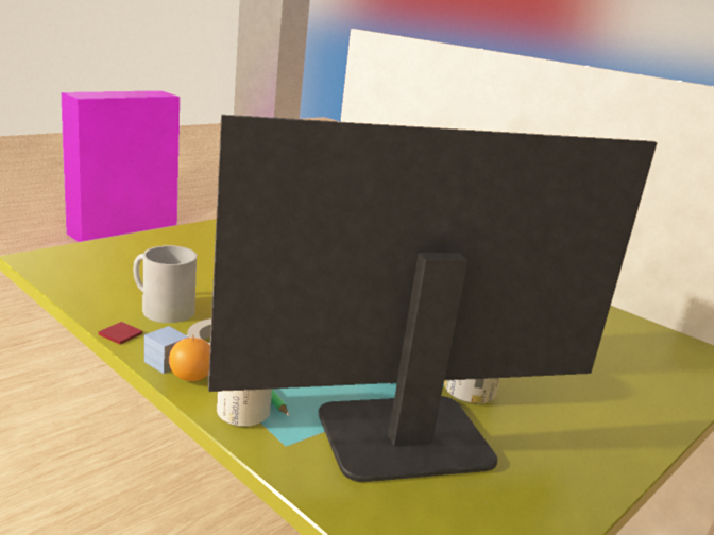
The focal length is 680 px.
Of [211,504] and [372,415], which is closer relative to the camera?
[372,415]

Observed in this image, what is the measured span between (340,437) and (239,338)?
0.214 metres

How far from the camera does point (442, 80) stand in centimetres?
169.3

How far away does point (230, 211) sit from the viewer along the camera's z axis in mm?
754

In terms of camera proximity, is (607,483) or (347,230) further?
(607,483)

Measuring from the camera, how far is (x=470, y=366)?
93.7 centimetres

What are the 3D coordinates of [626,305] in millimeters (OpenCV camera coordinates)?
(575, 81, 1485)

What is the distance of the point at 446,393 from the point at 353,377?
24.9cm

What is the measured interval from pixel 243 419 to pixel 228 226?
0.987ft

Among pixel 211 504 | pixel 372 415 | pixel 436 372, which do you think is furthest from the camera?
pixel 211 504

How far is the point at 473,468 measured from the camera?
90.1cm

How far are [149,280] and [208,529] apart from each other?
77.4 cm

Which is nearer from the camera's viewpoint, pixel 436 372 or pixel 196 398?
pixel 436 372

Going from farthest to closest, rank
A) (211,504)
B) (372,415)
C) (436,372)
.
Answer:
(211,504) > (372,415) > (436,372)

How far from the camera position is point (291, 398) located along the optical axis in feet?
3.323

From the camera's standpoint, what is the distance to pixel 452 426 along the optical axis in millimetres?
982

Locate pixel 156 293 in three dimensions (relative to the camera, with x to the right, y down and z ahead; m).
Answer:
(-0.344, 0.045, 1.162)

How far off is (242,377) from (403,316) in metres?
0.216

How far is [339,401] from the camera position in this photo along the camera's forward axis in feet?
3.291

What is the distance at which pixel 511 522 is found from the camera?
0.827 metres

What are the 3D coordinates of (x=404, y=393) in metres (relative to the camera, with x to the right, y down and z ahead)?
(0.061, 0.163, 0.889)

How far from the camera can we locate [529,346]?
95.3cm

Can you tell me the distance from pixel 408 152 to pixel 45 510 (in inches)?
53.90
